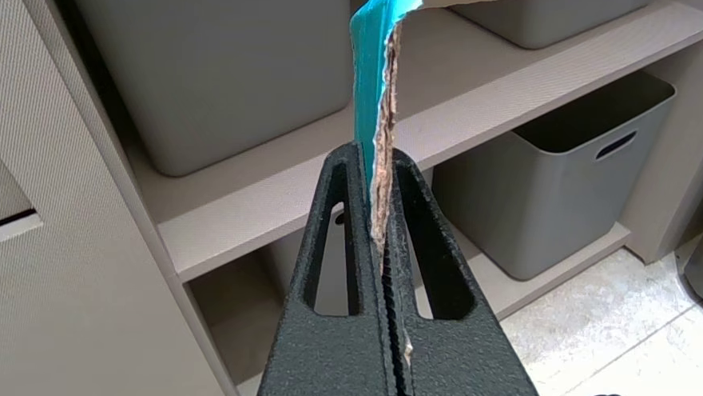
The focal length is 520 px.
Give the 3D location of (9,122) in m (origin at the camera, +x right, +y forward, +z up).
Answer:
(-0.187, 0.272, 0.041)

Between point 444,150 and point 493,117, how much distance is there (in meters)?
0.076

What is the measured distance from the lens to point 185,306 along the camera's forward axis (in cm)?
44.2

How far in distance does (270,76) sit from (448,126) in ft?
0.627

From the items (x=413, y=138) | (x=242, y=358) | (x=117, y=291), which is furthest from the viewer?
(x=242, y=358)

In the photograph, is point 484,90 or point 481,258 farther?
point 481,258

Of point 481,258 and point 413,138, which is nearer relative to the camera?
point 413,138

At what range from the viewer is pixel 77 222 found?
0.331m

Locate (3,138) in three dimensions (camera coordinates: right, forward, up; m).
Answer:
(-0.193, 0.275, 0.033)

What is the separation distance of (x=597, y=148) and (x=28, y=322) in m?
0.658

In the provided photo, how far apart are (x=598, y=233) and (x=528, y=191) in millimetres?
252

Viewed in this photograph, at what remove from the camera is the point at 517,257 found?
824mm

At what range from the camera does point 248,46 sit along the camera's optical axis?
0.449m

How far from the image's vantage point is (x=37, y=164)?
294mm

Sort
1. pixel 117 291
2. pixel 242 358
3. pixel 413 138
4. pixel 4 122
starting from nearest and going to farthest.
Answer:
pixel 4 122 → pixel 117 291 → pixel 413 138 → pixel 242 358

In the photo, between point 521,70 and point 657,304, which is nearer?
point 521,70

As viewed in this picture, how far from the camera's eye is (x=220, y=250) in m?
0.441

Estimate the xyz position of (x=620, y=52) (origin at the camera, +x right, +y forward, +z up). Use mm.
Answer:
(321, 639, 175)

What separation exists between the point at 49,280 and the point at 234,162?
8.27 inches

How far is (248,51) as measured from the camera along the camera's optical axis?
453mm

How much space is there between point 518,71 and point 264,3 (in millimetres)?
324

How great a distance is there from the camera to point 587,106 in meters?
0.864

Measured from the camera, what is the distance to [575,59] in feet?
2.058
